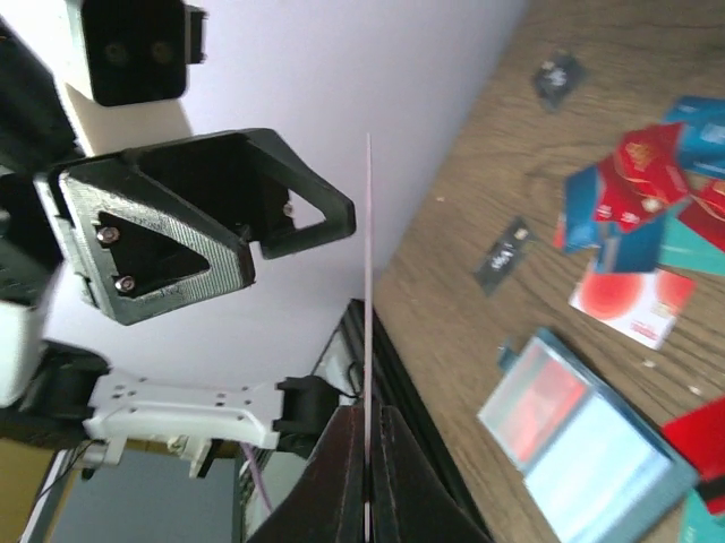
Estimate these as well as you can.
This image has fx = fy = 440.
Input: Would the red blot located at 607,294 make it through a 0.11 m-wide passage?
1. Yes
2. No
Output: 1
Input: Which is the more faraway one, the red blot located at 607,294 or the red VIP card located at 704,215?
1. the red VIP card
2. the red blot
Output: 2
